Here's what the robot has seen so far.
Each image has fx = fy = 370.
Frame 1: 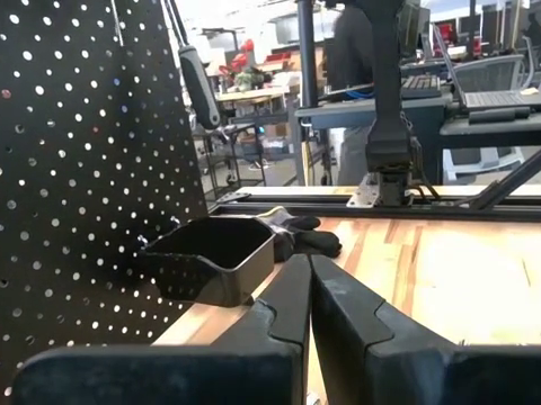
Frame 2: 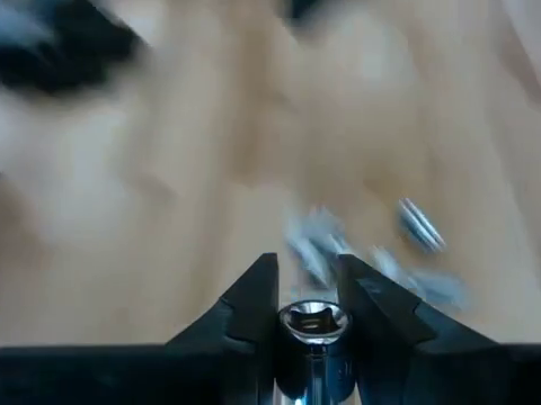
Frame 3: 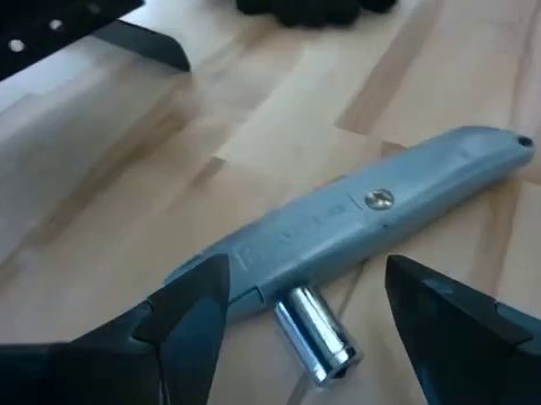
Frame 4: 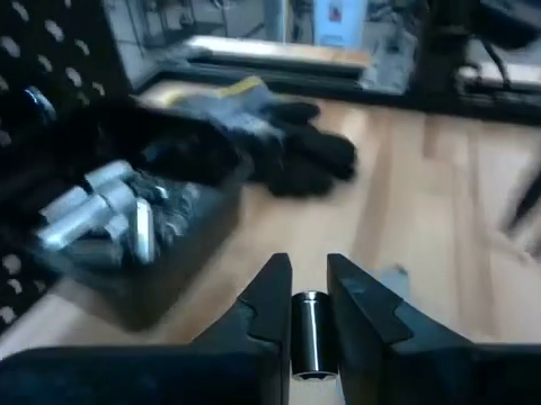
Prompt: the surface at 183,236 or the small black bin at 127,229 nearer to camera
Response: the surface at 183,236

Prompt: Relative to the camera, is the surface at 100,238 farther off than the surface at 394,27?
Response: no

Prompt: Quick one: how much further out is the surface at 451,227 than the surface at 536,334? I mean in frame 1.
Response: 24.1 cm

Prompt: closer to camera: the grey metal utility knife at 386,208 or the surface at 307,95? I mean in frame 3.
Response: the grey metal utility knife at 386,208

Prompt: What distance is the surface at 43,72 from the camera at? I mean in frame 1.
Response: 28.7 cm

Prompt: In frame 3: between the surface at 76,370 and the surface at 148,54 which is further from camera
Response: the surface at 148,54

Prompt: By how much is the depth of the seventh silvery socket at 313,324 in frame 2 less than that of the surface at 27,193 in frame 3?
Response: 9.2 cm

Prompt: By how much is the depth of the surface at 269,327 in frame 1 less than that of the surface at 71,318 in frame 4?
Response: 18.3 cm

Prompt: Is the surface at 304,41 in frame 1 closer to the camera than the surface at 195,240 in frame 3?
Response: no

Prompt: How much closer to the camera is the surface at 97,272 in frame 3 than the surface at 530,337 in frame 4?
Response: 7.7 cm

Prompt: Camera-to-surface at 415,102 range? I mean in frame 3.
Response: 19.0 cm

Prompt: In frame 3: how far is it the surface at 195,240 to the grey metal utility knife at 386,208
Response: 7.4 cm

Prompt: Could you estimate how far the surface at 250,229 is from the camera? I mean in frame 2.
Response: 22.3 cm

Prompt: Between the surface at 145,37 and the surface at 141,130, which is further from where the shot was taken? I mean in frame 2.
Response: the surface at 145,37

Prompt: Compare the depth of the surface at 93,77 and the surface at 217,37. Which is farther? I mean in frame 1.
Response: the surface at 217,37

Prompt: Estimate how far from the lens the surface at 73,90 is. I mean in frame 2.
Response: 31.2 cm

